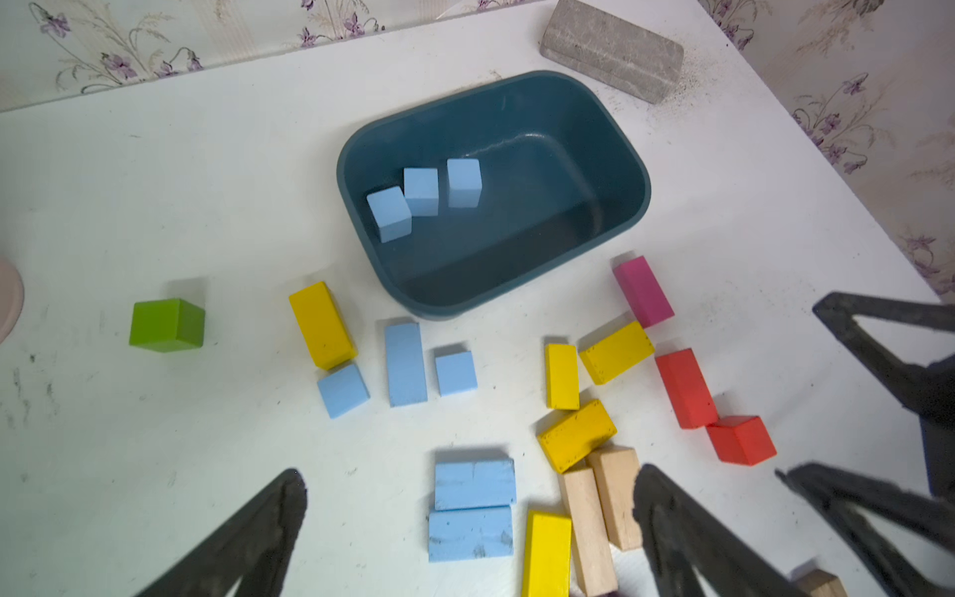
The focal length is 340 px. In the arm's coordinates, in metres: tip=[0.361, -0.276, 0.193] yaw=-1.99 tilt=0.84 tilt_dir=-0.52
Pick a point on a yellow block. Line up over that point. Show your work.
Yellow block: pixel (313, 303)
Spot straight below the gripper: (446, 448)
Offset right in the picture ≈ -0.105 m
Offset up in the picture ≈ 0.099 m
Picture right, in the arm's axes = (cos(yaw), sin(yaw)) = (cos(-1.99), sin(-1.99)) = (-0.407, -0.913)
Picture up, in the arm's axes = (-sin(yaw), cos(yaw)) = (0.913, -0.407)
Move = offset right · picture right + offset up · picture up = -0.105 · (-0.407, -0.913) + 0.099 · (0.913, -0.407) = (0.133, 0.056) m
New position = tip + move = (0.361, -0.276) + (0.133, 0.056) = (0.494, -0.220) m
Length of the move = √(0.133² + 0.056²) = 0.144 m
Lined up already (within 0.02 m)? 0.144 ≥ 0.02, so no
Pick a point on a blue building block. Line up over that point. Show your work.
Blue building block: pixel (386, 202)
Spot straight below the gripper: (446, 448)
Offset right in the picture ≈ -0.058 m
Offset up in the picture ≈ 0.183 m
Picture right, in the arm's axes = (cos(yaw), sin(yaw)) = (cos(-1.99), sin(-1.99)) = (-0.407, -0.913)
Picture up, in the arm's axes = (-sin(yaw), cos(yaw)) = (0.913, -0.407)
Move = offset right · picture right + offset up · picture up = -0.058 · (-0.407, -0.913) + 0.183 · (0.913, -0.407) = (0.191, -0.022) m
New position = tip + move = (0.361, -0.276) + (0.191, -0.022) = (0.552, -0.298) m
Length of the move = √(0.191² + (-0.022)²) = 0.192 m
Lined up already (within 0.02 m)? 0.192 ≥ 0.02, so no
